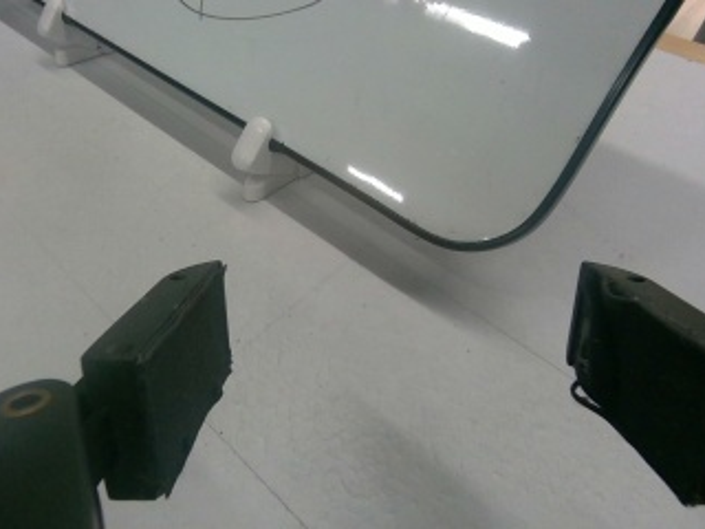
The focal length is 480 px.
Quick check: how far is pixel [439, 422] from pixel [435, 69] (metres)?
0.118 metres
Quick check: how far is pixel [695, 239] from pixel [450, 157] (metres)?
0.135 metres
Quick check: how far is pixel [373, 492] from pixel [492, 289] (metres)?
0.090 metres
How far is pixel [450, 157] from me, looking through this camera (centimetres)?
16.2 centimetres
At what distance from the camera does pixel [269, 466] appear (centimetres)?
14.0 centimetres
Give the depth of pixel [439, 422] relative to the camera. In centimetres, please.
15.1 centimetres
